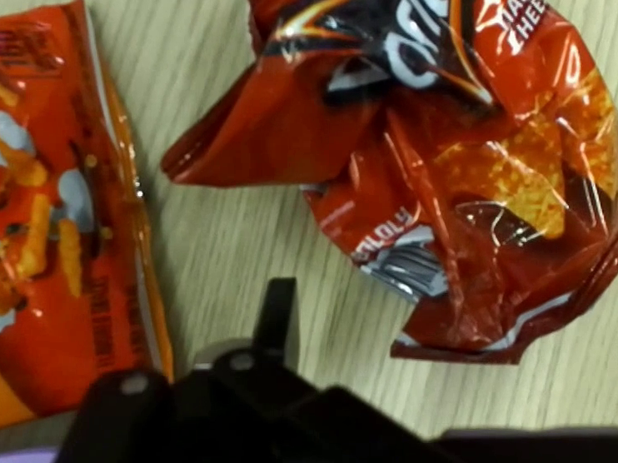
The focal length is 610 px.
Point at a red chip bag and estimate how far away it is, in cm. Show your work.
Location: (418, 102)
Edges: (250, 1), (607, 283)
Span in pixels = √((607 - 250)² + (283 - 1)²) = 455 px
Physical span ≈ 12.2 cm
Distance = focal length × physical span / span in pixels = 610 × 12.2 / 455 = 16.4 cm
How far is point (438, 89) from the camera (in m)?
0.146
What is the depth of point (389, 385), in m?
0.205
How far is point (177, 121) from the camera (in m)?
0.190
